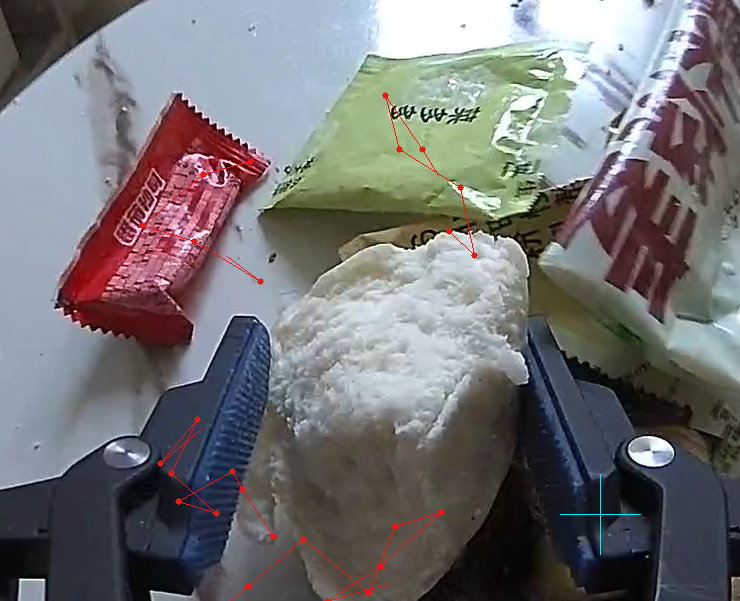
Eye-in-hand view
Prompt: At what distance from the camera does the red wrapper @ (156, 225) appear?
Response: 16.6cm.

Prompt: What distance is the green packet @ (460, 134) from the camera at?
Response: 16.7cm.

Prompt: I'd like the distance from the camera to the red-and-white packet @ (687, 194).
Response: 12.6cm.

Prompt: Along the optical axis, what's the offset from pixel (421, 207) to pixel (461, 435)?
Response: -5.6cm.

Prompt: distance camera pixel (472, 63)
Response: 18.9cm.

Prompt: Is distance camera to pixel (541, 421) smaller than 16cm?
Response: Yes.

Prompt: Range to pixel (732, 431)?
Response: 13.3cm.

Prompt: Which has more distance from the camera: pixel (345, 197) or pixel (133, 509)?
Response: Pixel (345, 197).

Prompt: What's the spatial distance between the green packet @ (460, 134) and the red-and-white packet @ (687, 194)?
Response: 6.6cm.

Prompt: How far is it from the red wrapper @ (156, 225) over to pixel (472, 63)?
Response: 11.0cm.

